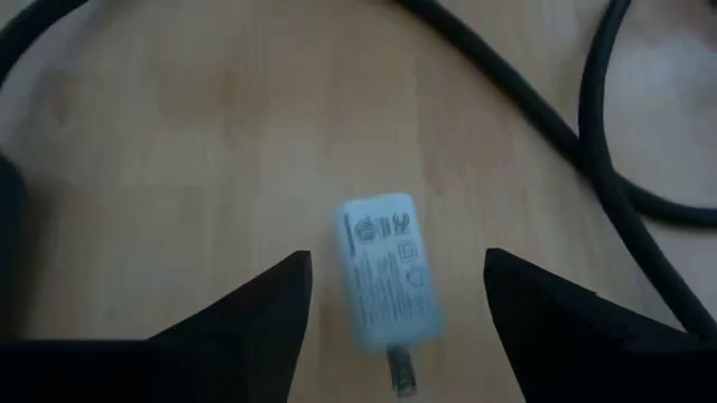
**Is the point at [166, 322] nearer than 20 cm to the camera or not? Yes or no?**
yes

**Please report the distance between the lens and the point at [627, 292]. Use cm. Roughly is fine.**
15 cm

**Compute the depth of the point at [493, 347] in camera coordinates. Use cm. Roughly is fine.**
14 cm

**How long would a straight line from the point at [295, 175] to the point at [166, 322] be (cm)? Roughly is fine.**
7 cm

